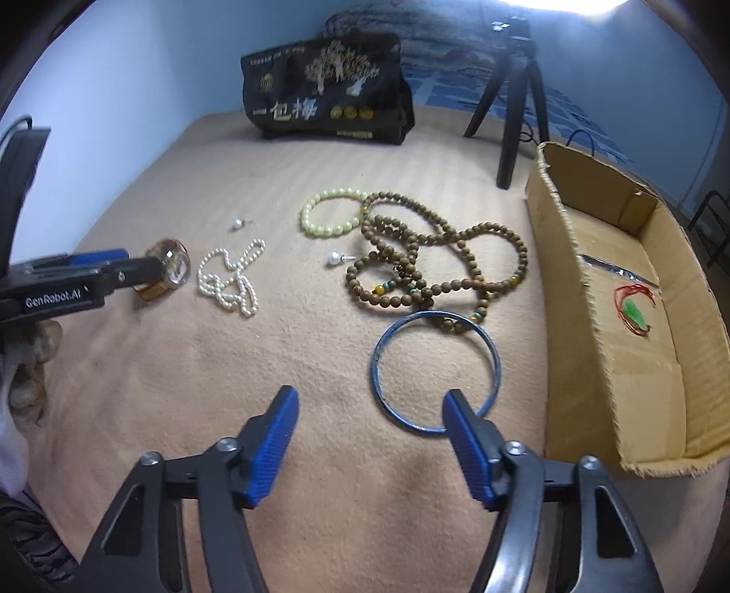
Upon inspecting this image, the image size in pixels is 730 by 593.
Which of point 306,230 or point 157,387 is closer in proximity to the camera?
point 157,387

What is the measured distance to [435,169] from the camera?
0.26 metres

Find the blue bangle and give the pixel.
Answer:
[435, 370]

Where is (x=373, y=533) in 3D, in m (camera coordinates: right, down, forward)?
(0.003, 0.105, 0.107)

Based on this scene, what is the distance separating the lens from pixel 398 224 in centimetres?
20.0

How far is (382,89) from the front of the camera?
9.33 inches

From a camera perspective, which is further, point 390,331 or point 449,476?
point 390,331

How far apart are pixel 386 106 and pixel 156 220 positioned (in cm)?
30.2

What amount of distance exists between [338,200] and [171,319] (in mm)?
173

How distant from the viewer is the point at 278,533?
0.11m

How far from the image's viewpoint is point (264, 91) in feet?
0.90

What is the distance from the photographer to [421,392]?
0.471ft

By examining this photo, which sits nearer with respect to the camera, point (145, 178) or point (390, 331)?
point (390, 331)

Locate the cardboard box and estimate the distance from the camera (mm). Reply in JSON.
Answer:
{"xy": [575, 292], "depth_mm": 109}

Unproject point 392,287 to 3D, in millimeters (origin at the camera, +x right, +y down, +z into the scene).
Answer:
(16, -19, 177)

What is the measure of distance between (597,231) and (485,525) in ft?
0.87

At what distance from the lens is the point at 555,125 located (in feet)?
1.36

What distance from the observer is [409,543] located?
0.10 metres

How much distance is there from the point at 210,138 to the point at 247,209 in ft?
1.02
